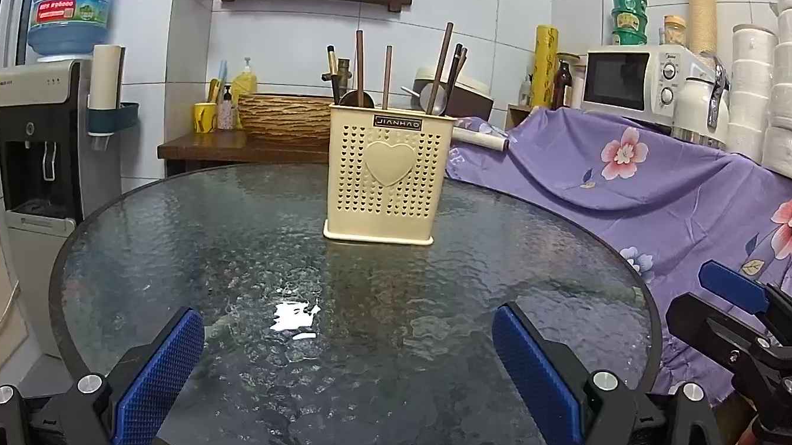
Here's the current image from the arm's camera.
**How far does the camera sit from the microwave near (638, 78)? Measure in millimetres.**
786 mm

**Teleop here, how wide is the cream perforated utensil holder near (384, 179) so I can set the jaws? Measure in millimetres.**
131 mm

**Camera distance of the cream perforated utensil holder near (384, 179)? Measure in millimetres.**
404 mm

